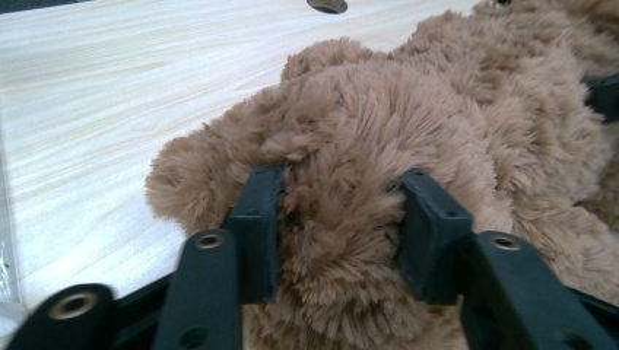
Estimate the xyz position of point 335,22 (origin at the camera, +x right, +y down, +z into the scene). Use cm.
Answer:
(2.8, -16.9, 34.8)

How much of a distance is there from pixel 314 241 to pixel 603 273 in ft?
0.42

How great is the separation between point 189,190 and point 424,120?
80 mm

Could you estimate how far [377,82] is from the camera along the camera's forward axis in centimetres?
10.3

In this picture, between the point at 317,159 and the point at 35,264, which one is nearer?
the point at 317,159

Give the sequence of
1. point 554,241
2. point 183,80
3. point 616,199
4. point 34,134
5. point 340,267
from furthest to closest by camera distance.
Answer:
1. point 183,80
2. point 34,134
3. point 616,199
4. point 554,241
5. point 340,267

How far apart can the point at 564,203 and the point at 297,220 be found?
0.12 meters

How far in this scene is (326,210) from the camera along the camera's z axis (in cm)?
8.9

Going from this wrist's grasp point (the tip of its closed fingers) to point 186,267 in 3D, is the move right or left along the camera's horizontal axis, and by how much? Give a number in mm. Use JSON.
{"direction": "left", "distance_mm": 33}

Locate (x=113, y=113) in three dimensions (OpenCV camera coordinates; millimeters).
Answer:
(-143, -45, 229)

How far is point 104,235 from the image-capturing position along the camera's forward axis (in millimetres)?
178

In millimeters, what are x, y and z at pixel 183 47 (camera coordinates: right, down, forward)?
(-114, -115, 284)

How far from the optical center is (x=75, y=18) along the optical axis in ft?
0.93

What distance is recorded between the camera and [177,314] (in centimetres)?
4.9

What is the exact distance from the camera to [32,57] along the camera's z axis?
0.25 m

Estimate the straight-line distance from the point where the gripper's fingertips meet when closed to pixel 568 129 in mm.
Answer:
112

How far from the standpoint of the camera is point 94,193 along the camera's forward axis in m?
0.19

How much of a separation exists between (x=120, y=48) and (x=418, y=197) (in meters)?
0.29

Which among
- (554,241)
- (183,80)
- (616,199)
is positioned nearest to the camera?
(554,241)

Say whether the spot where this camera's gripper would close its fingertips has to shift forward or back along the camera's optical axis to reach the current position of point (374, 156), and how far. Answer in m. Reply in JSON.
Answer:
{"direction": "back", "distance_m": 0.021}

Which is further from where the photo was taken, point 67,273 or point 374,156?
point 67,273

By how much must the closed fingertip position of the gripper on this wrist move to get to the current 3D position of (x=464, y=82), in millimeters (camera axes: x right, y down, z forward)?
(57, -47, 21)

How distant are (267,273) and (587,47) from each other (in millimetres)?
204

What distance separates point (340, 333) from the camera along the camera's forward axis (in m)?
0.09

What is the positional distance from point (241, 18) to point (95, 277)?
27.2 centimetres

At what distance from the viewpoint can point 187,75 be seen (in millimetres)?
263

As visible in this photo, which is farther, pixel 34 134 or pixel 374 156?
pixel 34 134
